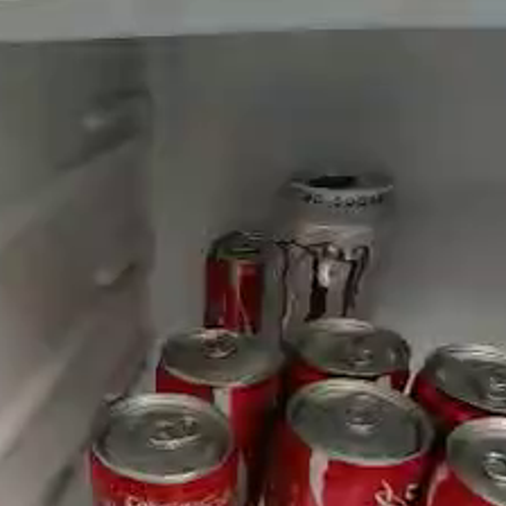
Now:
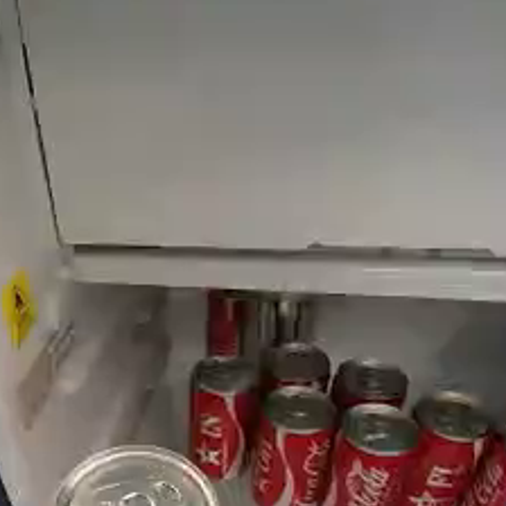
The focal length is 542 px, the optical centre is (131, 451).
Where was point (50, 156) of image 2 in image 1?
out of view
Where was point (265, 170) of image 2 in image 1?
out of view
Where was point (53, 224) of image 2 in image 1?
out of view
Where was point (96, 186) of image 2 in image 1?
out of view
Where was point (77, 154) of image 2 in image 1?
out of view
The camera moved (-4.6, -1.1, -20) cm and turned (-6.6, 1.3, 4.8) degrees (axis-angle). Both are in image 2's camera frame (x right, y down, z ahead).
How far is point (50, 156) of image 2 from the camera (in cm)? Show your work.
Same point in image 1: out of view, so can't triangulate
Depth by eye: about 24.9 cm
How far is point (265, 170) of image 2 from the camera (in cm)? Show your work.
Same point in image 1: out of view, so can't triangulate
Depth by eye: about 22.9 cm
